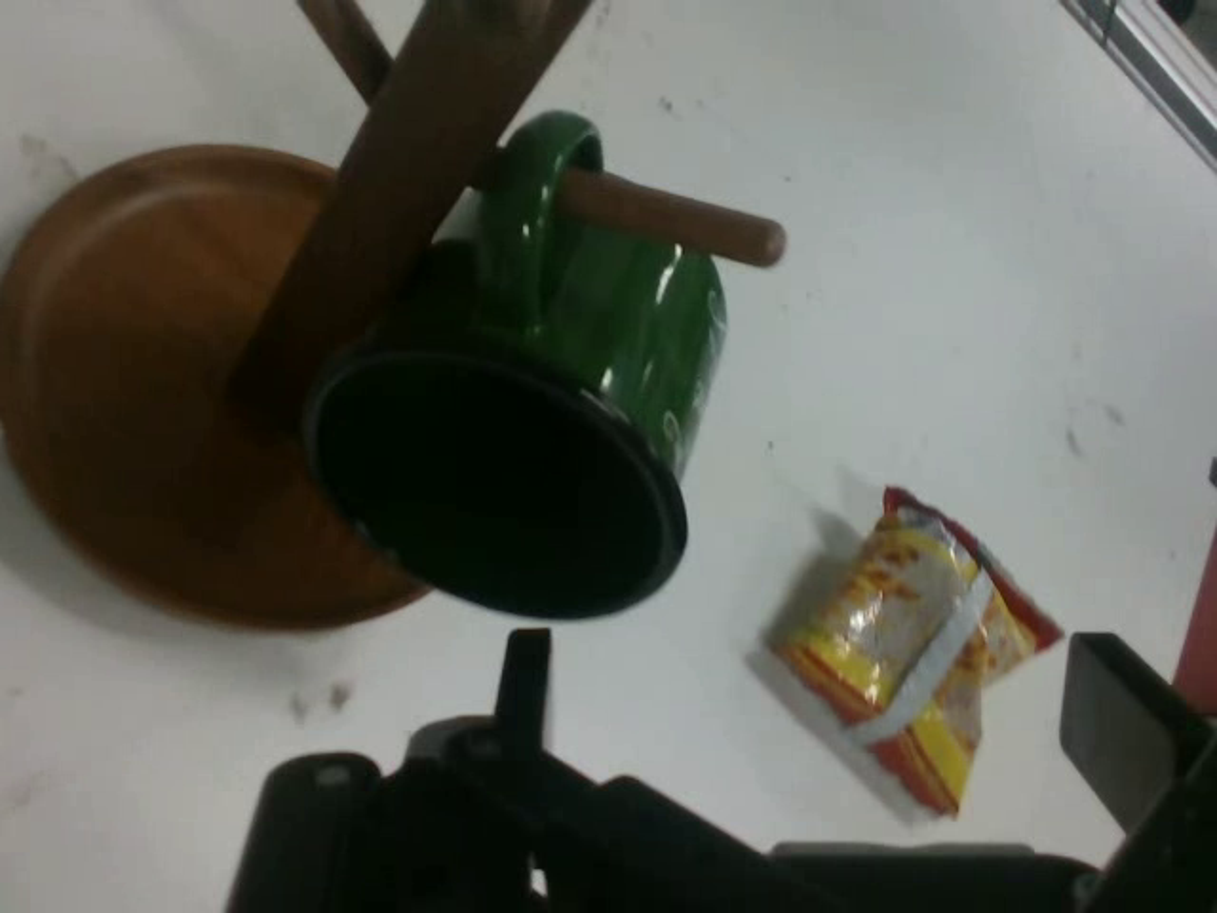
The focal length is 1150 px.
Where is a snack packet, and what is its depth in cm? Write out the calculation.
Location: (907, 659)
Endpoints: (853, 742), (994, 557)
Apparent span = √((994 − 853)² + (742 − 557)²) = 233 px
Real span ≈ 8.0 cm
Distance from the camera = focal length × real span ÷ apparent span = 1150 × 8.0 ÷ 233 = 39.5 cm
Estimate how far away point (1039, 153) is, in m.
0.57
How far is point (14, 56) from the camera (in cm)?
32.9
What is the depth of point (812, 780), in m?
0.37
